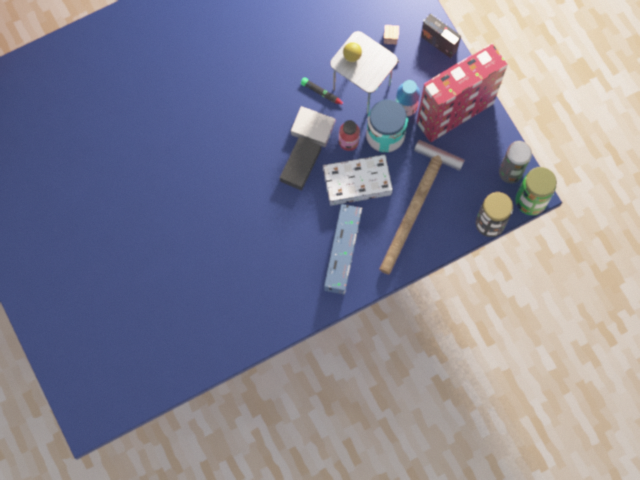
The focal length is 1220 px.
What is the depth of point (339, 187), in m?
2.66
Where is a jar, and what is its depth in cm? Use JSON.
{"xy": [386, 125], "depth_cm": 261.6}
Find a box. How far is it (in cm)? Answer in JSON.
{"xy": [343, 249], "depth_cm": 261.7}
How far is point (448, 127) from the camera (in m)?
2.70
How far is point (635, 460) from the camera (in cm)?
319.6
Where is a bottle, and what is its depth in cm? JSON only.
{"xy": [349, 135], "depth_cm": 264.8}
